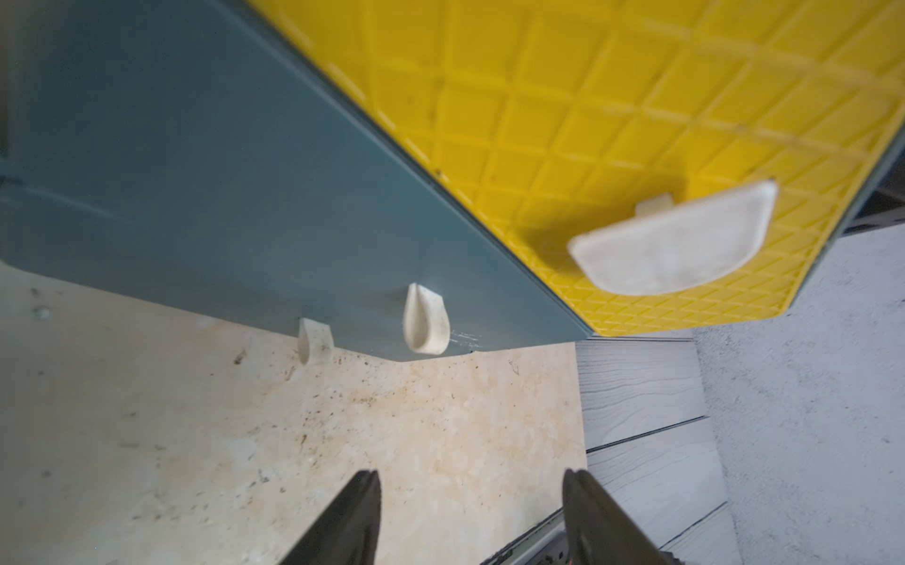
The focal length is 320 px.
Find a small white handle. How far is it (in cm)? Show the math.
Location: (425, 320)
Edges: (403, 318), (448, 318)
Span in the image = 448 - 403 = 45 px
True span ~ 1.6 cm
Distance from the camera = focal length * true span / span in the image = 320 * 1.6 / 45 = 11.4 cm
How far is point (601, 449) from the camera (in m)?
0.605
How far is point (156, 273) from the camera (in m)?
0.111
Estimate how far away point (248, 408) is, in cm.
16.4
